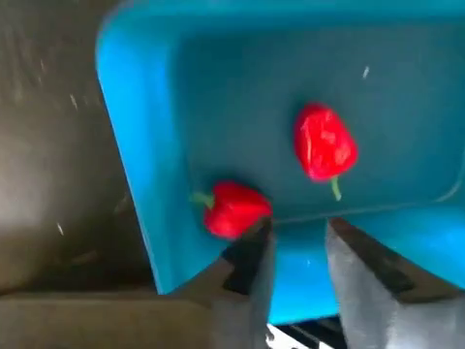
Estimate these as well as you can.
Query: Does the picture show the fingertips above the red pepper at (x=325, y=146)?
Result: No.
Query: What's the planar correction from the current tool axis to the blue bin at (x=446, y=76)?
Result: 85 millimetres to the right, 49 millimetres up.
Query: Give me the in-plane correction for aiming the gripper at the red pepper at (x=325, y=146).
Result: 16 millimetres to the right, 13 millimetres up.
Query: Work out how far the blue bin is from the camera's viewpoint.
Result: 173 millimetres.
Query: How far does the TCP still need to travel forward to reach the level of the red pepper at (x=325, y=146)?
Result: 66 millimetres.
